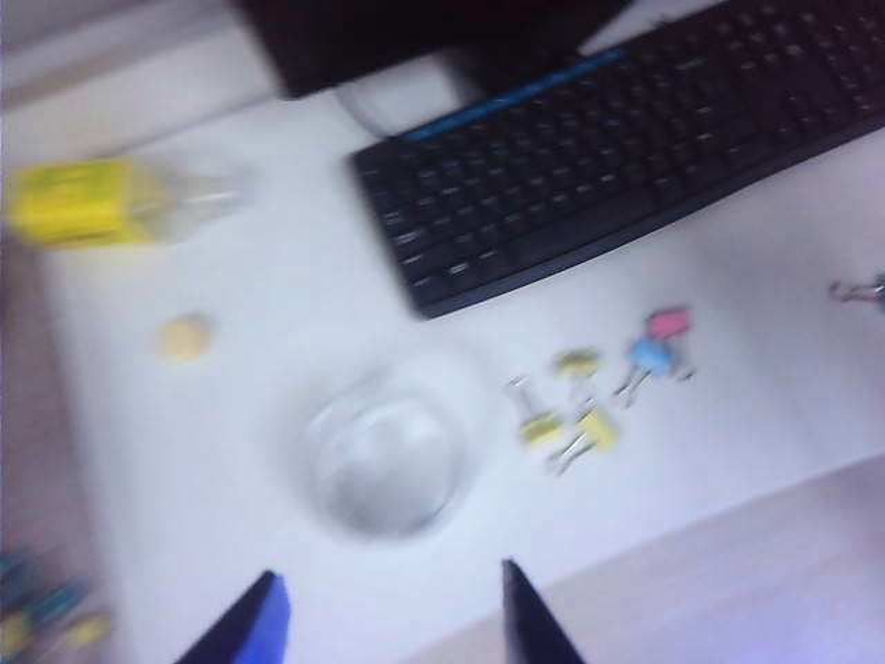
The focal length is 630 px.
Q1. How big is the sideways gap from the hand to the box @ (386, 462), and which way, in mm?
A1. 40 mm left.

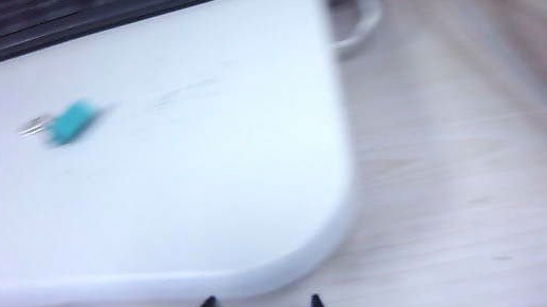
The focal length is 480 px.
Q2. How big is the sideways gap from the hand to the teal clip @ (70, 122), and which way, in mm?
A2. 129 mm left.

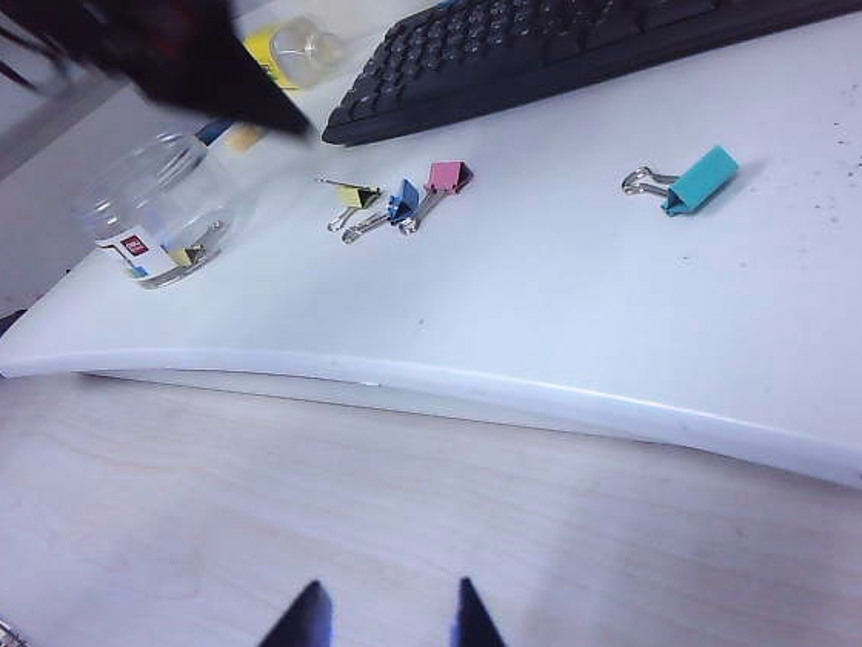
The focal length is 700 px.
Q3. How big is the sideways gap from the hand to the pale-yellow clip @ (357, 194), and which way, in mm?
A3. 60 mm left.

